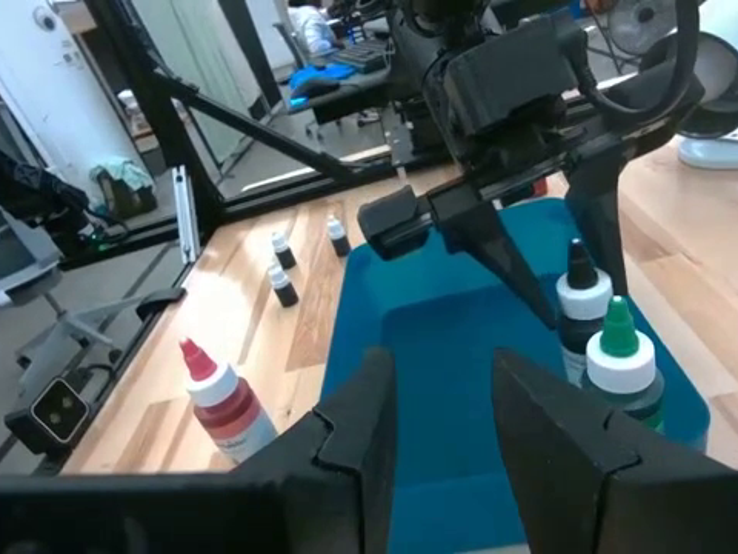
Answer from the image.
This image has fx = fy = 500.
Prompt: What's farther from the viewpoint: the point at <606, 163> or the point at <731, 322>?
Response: The point at <731, 322>

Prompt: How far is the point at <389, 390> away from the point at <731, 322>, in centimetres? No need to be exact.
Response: 34 cm

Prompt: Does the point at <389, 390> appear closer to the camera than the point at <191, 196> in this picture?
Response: Yes

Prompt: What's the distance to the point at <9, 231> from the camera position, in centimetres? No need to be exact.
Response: 216 cm

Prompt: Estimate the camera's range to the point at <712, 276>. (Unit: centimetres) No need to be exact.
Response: 37 cm

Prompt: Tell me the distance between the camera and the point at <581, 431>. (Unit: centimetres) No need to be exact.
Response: 7 cm

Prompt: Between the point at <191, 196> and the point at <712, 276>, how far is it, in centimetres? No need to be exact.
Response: 67 cm

